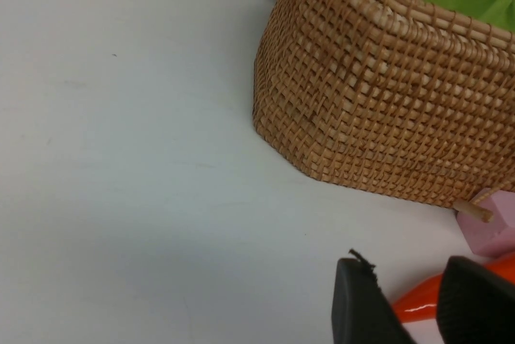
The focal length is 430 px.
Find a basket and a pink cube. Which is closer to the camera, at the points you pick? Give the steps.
Basket: at (396, 107), depth ≈ 26.5 cm
Pink cube: at (495, 237), depth ≈ 29.4 cm
Comparison: 26.5 < 29.4
Answer: basket
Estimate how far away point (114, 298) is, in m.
0.208
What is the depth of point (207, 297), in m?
0.223
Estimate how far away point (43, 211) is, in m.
0.230
